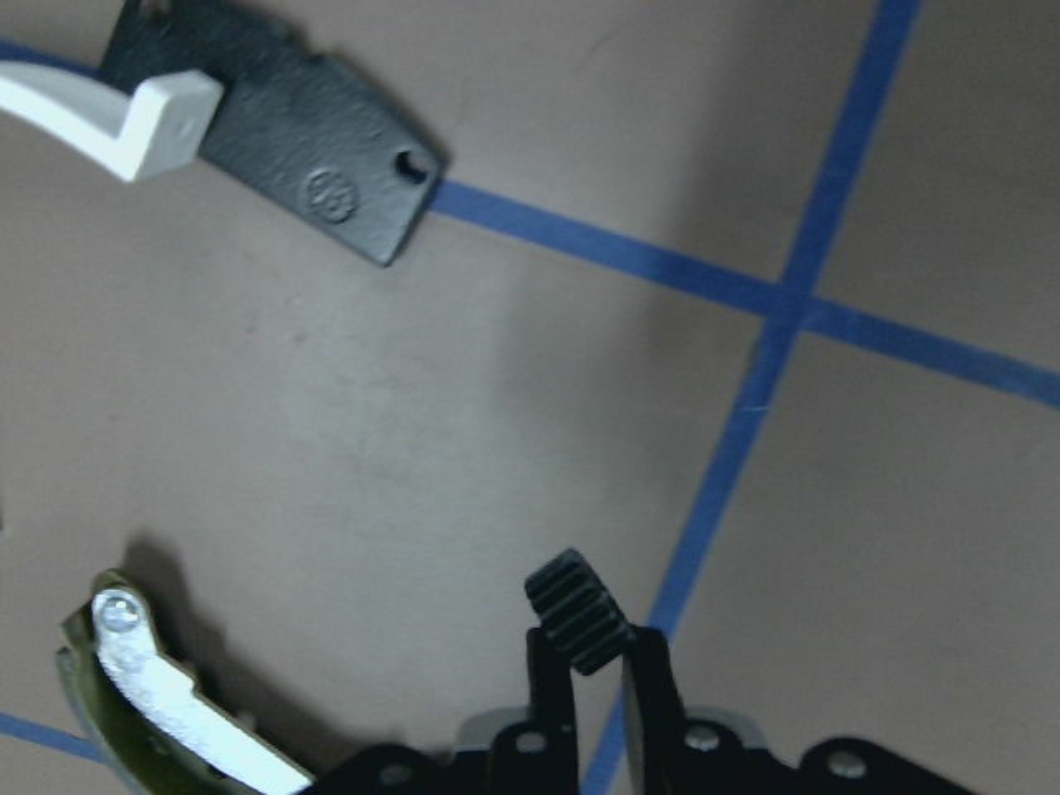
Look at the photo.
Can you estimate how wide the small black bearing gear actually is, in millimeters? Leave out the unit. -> 15
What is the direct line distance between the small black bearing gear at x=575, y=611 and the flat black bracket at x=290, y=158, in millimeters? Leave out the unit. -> 138
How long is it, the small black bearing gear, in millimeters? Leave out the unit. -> 23
